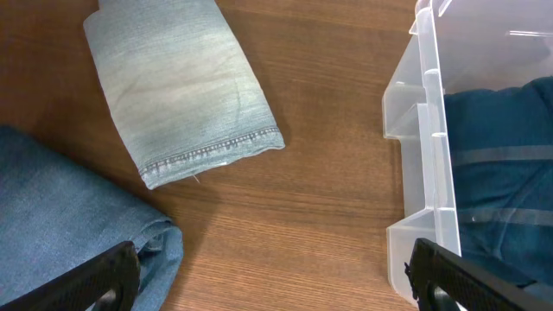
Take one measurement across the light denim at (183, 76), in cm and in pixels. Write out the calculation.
True size: about 15.9 cm
Endpoints: (108, 102), (244, 56)
Size in the image = sqrt((244 - 108)^2 + (102 - 56)^2) = 144 px
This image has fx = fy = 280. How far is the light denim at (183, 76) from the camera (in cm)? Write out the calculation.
Depth = focal length * true size / size in the image = 280 * 15.9 / 144 = 30.9 cm
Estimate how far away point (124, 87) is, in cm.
29.7
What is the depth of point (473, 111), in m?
0.271
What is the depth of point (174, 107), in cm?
29.6
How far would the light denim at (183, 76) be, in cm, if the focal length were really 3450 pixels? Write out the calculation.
Depth = focal length * true size / size in the image = 3450 * 15.9 / 144 = 380.9 cm
